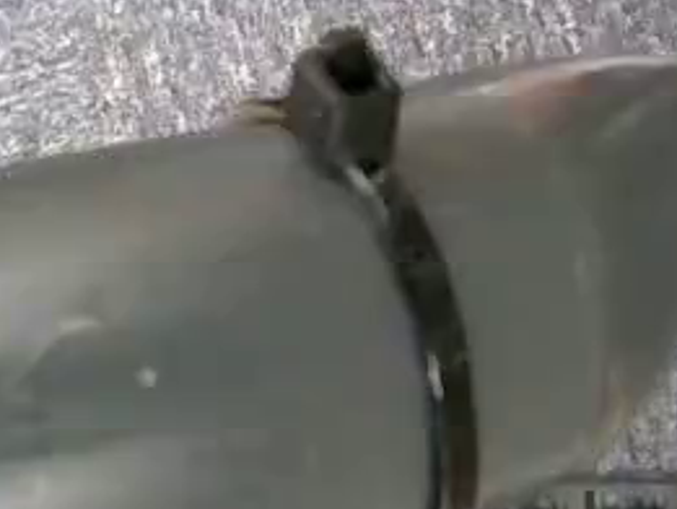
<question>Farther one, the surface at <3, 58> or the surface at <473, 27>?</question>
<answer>The surface at <3, 58></answer>
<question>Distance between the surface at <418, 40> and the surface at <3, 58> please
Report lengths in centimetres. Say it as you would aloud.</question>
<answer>Thirty-three centimetres</answer>
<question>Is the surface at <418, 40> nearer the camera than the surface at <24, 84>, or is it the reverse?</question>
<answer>The surface at <418, 40></answer>
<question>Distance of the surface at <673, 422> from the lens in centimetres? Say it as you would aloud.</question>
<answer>Sixty centimetres</answer>
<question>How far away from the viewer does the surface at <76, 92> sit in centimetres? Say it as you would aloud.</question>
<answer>Seventy-eight centimetres</answer>
